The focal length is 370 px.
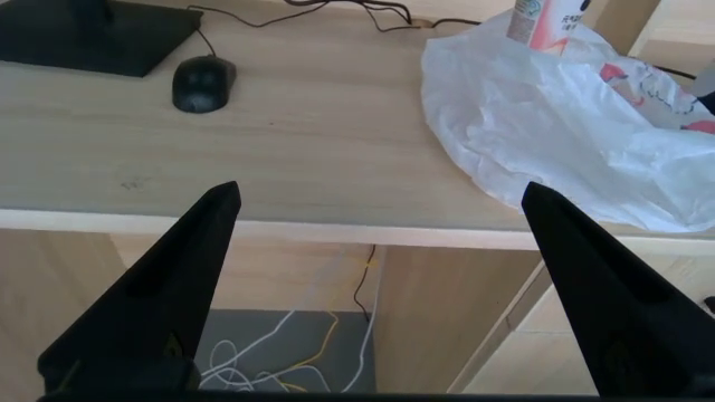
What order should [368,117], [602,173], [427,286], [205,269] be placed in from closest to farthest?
1. [205,269]
2. [602,173]
3. [368,117]
4. [427,286]

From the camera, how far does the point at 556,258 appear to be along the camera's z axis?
0.11 m

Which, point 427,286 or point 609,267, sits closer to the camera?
point 609,267

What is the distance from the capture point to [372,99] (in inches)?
15.10

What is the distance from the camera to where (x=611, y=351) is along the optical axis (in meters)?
0.08

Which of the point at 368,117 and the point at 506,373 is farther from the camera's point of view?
the point at 506,373

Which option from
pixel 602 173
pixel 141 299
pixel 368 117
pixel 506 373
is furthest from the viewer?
pixel 506 373

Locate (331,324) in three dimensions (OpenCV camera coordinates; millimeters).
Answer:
(-84, 354, 1098)

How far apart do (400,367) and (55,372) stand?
31.09 inches

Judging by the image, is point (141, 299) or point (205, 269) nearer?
point (141, 299)

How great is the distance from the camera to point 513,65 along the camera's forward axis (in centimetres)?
26.1

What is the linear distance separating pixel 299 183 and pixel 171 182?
0.302 feet

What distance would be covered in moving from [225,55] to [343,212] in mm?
285

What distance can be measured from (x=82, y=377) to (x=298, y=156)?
25.0 cm

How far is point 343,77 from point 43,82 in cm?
29.4

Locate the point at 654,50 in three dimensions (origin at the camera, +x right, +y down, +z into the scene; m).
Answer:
(0.539, -0.285, 0.665)

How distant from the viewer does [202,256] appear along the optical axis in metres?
0.10

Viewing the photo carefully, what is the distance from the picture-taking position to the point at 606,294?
0.09m

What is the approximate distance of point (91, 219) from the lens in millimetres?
236

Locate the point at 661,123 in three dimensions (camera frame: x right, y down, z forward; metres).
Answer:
(0.318, -0.088, 0.382)

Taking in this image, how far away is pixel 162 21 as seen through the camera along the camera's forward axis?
1.460 feet

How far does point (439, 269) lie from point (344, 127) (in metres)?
0.31

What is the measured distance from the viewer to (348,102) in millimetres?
375
